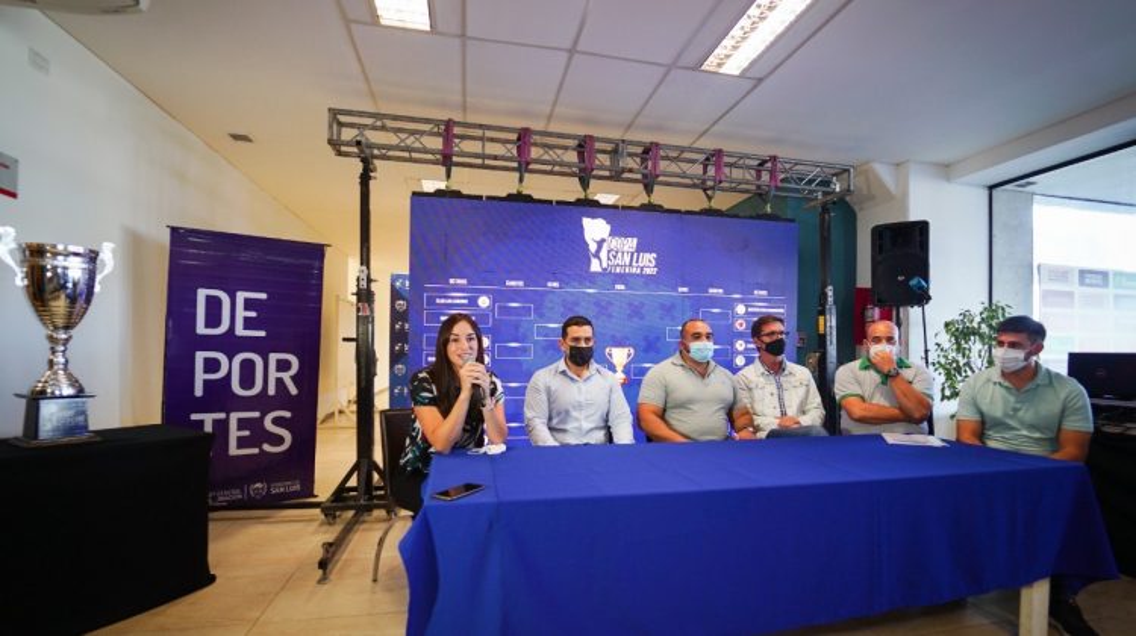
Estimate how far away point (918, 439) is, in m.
2.088
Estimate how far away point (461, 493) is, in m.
1.263
